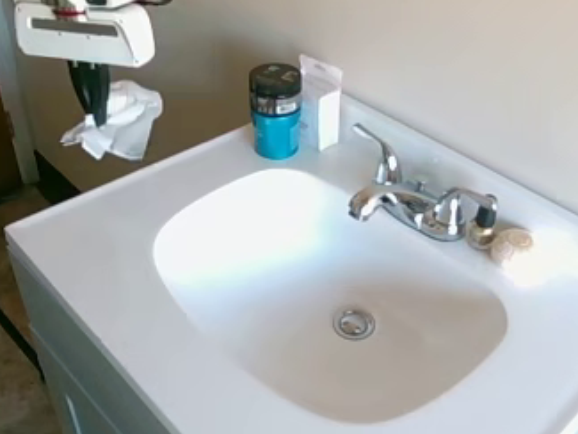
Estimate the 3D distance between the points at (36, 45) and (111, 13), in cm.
15.0
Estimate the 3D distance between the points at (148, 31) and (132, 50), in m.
0.036
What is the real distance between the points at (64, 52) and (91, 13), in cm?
8.8
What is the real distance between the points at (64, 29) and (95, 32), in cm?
4.8
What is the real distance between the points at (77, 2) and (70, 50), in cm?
8.5
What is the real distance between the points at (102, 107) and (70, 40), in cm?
10.2
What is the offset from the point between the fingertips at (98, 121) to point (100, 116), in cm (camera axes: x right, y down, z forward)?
0.7, -0.6, -1.4
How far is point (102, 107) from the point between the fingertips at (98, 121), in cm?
2.7
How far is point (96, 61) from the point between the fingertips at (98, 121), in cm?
10.4
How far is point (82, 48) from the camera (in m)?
0.910
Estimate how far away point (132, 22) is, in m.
0.868
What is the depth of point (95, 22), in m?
0.883
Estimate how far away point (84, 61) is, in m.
0.930
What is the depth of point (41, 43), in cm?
93.3
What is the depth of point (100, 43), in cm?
89.5
